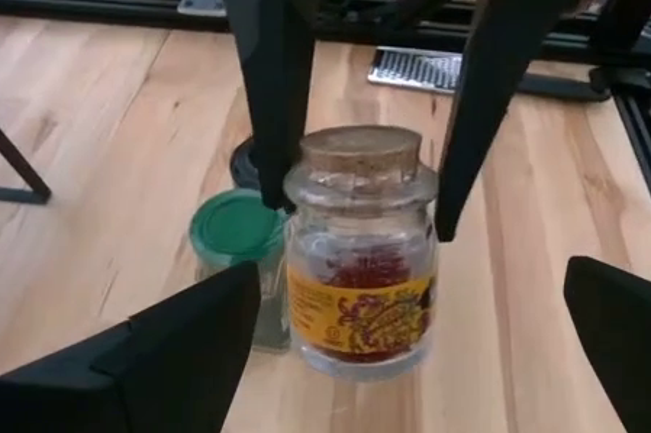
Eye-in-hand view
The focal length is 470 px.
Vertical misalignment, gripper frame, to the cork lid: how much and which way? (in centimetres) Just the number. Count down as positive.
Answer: -3.0
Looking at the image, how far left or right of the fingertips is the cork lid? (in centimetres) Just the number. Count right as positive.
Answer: -1.2
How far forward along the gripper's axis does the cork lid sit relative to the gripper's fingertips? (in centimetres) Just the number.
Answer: 0.8
